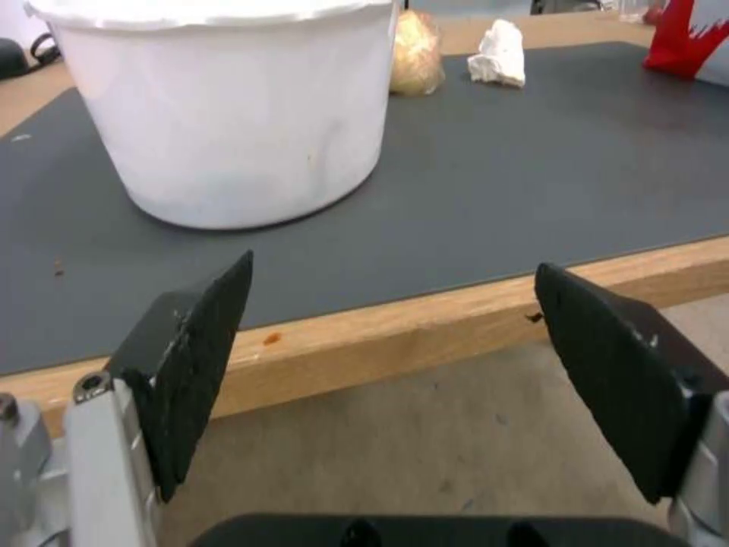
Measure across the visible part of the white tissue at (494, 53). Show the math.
Physical size ≈ 5.3 cm
Edges: (477, 53), (523, 53)
Size in pixels = 523 − 477 = 46 px
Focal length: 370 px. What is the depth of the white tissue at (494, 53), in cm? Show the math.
Depth = focal length × physical size / size in pixels = 370 × 5.3 / 46 = 42.6 cm
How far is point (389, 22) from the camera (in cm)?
20.8
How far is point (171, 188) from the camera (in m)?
0.20
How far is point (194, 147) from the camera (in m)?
0.18
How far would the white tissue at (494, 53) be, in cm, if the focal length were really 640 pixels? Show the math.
Depth = focal length × physical size / size in pixels = 640 × 5.3 / 46 = 73.7 cm
